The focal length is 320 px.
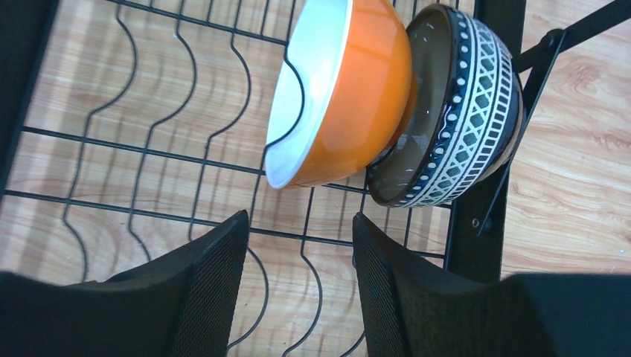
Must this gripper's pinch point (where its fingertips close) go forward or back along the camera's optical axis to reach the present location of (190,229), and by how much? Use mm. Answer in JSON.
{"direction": "forward", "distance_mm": 49}

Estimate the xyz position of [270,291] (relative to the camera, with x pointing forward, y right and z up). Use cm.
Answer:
(22.3, -2.9, -8.0)

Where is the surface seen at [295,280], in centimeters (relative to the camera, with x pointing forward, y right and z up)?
(22.6, -1.2, -7.3)

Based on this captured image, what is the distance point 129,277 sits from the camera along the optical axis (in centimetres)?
7.5

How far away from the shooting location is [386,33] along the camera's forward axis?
13.1cm

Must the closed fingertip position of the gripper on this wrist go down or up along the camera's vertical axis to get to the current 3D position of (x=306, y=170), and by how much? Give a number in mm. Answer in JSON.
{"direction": "up", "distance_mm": 22}

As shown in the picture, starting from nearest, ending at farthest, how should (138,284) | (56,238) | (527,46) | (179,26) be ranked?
(138,284), (56,238), (179,26), (527,46)

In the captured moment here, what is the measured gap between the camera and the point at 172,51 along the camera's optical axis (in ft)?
0.74

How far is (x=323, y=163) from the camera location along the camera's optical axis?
14.1 centimetres

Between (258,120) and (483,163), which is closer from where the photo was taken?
(483,163)

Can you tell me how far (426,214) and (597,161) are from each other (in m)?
0.18

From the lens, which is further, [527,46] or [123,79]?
[527,46]

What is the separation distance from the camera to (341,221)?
236 mm

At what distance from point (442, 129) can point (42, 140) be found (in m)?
0.24

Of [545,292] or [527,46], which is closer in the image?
[545,292]

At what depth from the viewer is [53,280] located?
0.653ft

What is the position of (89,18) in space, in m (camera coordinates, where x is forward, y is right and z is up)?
(0.217, -0.152, 0.108)

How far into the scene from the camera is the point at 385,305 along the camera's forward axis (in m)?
0.08

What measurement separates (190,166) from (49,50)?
0.12 meters

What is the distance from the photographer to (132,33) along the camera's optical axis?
22.1cm

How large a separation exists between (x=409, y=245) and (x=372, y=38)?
164mm

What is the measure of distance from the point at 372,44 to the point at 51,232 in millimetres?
222

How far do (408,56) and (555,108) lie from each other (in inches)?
8.73

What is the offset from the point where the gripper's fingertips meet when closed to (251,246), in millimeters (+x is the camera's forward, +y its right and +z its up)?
(74, -36, -29)

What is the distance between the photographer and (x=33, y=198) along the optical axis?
0.656 feet

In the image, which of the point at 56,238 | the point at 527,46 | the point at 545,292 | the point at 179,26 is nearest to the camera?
the point at 545,292

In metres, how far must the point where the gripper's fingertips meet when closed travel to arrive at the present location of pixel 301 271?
0.09
